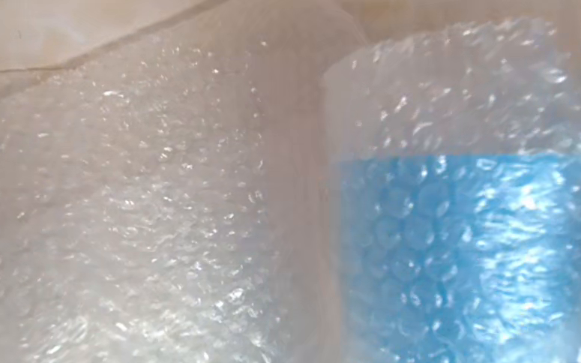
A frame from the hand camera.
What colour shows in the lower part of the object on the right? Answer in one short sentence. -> It is bright blue.
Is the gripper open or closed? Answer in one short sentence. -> No gripper can be made out in the photo, so it isn't possible to tell.
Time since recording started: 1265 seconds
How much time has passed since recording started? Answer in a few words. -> 1265 seconds
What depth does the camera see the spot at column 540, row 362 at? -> Approximately 18.5 centimeters.
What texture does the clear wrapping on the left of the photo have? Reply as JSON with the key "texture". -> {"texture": "bubbly"}
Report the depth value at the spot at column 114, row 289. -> Approximately 19.1 centimeters.
